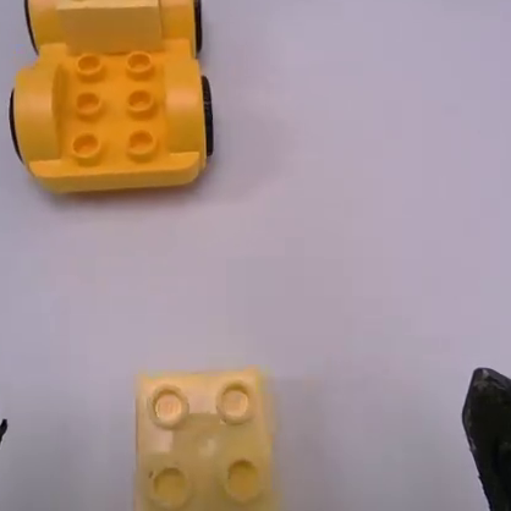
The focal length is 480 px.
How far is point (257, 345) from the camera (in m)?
0.140
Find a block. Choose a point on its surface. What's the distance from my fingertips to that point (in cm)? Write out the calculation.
Where the fingertips would meet: pixel (231, 399), depth ≈ 9.5 cm
Block: pixel (203, 422), depth ≈ 11.3 cm
Forward = object depth - fingertip depth = 11.3 - 9.5 = 1.8 cm
Right of the fingertips ≈ -0.6 cm
Down from the fingertips ≈ 1.2 cm
Straight-line distance = √(forward² + right² + down²) = √(1.8² + (-0.6)² + 1.2²) = 2.2 cm
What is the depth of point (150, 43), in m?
0.158
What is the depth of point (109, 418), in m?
0.129
